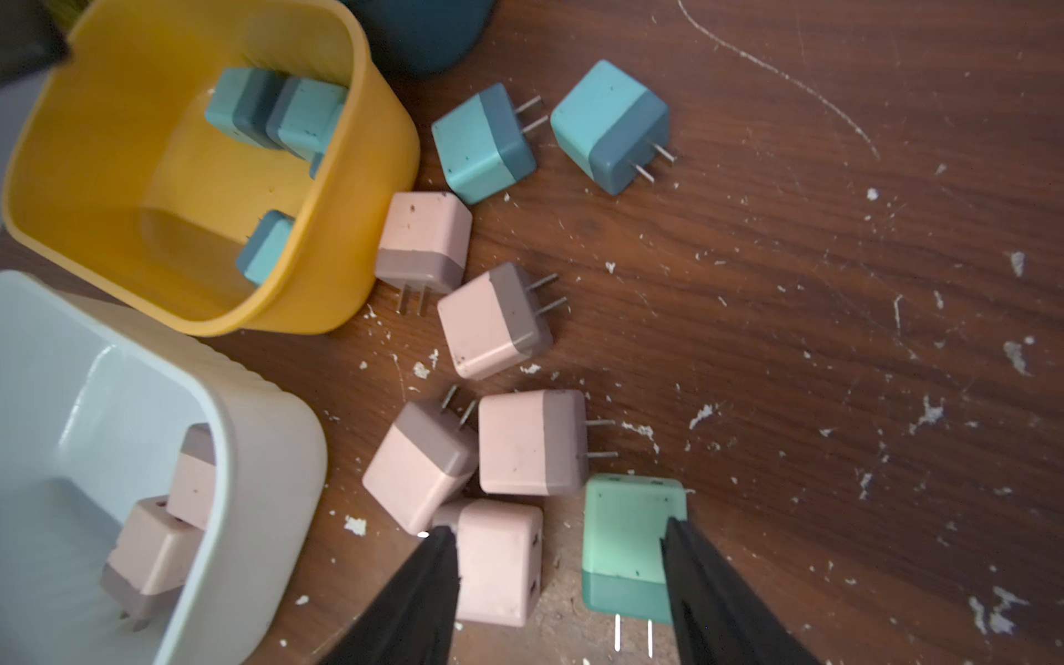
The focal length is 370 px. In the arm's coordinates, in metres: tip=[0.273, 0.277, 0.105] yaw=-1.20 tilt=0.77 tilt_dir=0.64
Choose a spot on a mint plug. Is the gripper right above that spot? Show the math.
Mint plug: at (628, 536)
Spot straight below the gripper: (589, 506)
Offset right in the picture: about 0.015 m
Offset up in the picture: about -0.009 m
Picture right, in the arm's axes = (cos(yaw), sin(yaw)) = (cos(-1.20), sin(-1.20)) = (0.362, -0.932)
Picture up, in the arm's axes = (-sin(yaw), cos(yaw)) = (0.932, 0.362)
Move = offset right * picture right + offset up * picture up = 0.015 * (0.362, -0.932) + (-0.009) * (0.932, 0.362) = (-0.003, -0.017) m
New position = tip + move = (0.273, 0.277) + (-0.003, -0.017) = (0.270, 0.260) m
Distance to move = sqrt((-0.003)^2 + (-0.017)^2) = 0.017 m
Lined up (within 0.02 m)? 0.017 < 0.02, so yes
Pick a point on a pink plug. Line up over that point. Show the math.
Pink plug: at (501, 558)
Spot straight below the gripper: (589, 506)
Offset right in the picture: about -0.039 m
Offset up in the picture: about -0.021 m
Picture right, in the arm's axes = (cos(yaw), sin(yaw)) = (cos(-1.20), sin(-1.20)) = (0.362, -0.932)
Picture up, in the arm's axes = (-sin(yaw), cos(yaw)) = (0.932, 0.362)
Move = offset right * picture right + offset up * picture up = -0.039 * (0.362, -0.932) + (-0.021) * (0.932, 0.362) = (-0.034, 0.029) m
New position = tip + move = (0.273, 0.277) + (-0.034, 0.029) = (0.239, 0.306) m
Distance to move = sqrt((-0.034)^2 + 0.029^2) = 0.045 m
Already lined up (within 0.02 m)? 0.045 >= 0.02, so no
